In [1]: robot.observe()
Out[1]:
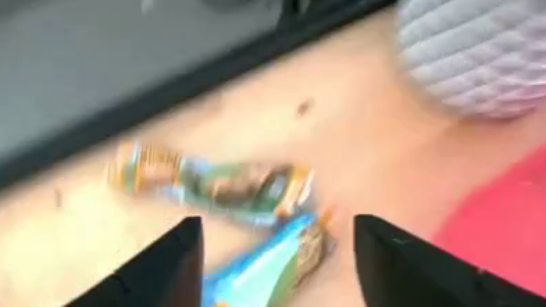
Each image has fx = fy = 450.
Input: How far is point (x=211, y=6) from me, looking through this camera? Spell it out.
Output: One thousand three hundred millimetres.
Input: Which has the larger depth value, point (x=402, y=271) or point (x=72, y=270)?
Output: Point (x=72, y=270).
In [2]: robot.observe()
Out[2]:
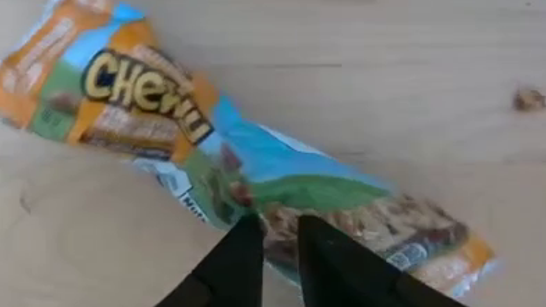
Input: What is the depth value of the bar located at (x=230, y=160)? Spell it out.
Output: One hundred fourteen millimetres.
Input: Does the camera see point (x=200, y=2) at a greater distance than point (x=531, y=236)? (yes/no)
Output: No.
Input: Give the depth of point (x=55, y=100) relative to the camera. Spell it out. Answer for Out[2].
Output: One hundred seven millimetres.
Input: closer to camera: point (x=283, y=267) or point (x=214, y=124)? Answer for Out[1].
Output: Point (x=283, y=267).
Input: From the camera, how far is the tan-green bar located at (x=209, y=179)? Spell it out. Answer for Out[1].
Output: Three hundred twelve millimetres.
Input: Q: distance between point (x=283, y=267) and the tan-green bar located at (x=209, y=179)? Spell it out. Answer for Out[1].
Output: Seventy-nine millimetres.
